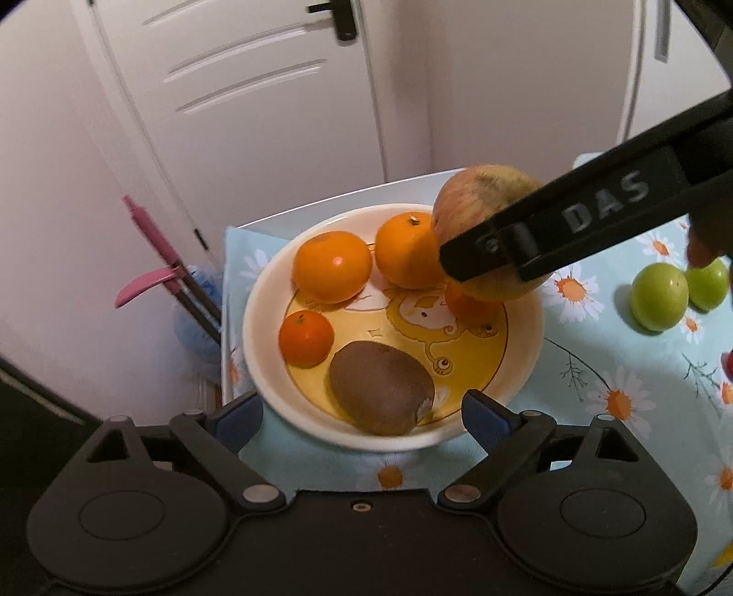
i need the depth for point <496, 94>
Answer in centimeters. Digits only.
63.9
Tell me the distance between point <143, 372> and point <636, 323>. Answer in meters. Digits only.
0.964
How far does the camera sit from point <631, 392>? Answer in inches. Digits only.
7.3
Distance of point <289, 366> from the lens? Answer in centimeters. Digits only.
23.0
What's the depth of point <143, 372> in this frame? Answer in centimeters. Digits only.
74.8
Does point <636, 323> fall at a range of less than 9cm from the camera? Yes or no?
No.
